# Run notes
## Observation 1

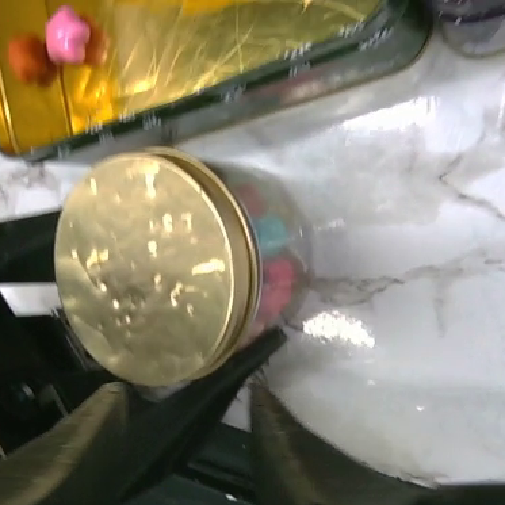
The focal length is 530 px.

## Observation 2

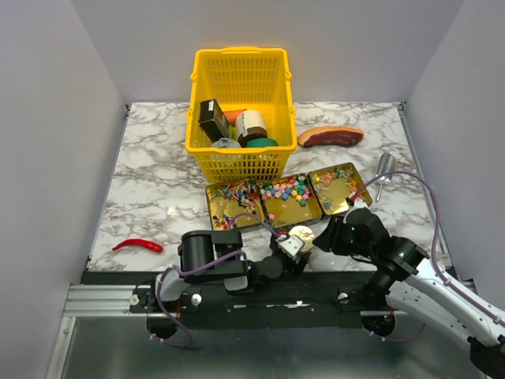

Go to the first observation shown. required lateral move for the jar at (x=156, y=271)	left
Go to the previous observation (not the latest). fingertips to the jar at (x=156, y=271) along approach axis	50 millimetres
